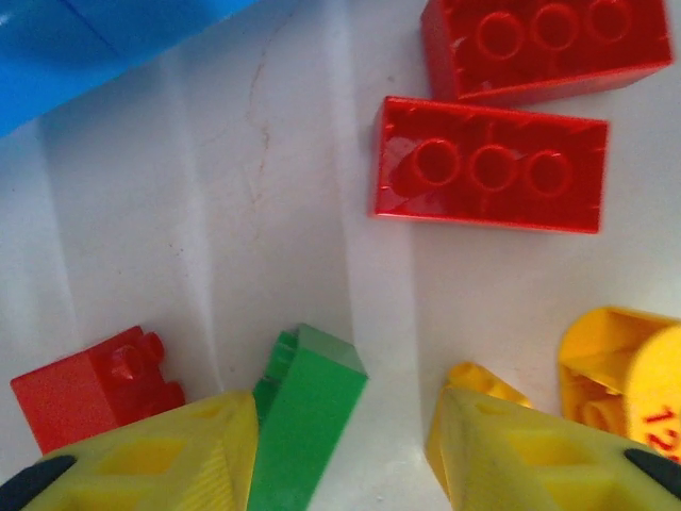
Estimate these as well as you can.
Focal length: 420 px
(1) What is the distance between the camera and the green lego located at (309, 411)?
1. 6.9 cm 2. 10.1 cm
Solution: 2.
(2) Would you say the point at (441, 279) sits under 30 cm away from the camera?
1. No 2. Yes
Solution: 2.
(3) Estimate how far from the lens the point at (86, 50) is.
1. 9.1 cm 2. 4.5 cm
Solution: 1.
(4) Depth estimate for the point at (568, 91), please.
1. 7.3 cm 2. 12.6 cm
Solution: 2.
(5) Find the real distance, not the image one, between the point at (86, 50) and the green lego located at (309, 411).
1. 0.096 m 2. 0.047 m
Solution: 1.
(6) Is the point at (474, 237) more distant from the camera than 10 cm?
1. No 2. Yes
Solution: 2.
